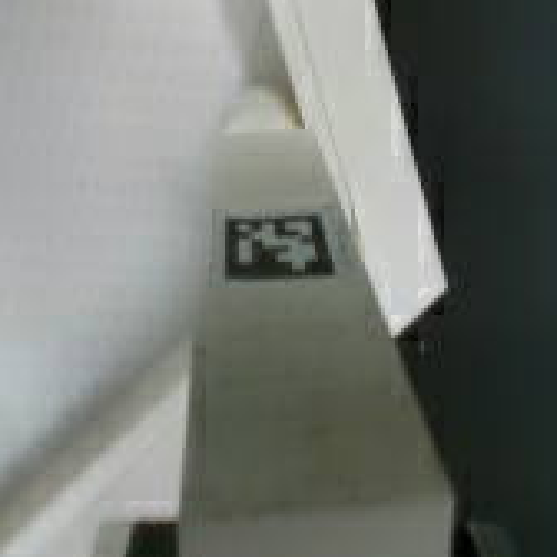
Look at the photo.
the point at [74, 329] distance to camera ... 0.202 m
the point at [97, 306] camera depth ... 0.200 m
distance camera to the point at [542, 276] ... 0.204 m
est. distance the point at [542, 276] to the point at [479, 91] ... 0.050 m
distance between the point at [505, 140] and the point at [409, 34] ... 0.043 m
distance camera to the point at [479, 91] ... 0.189 m
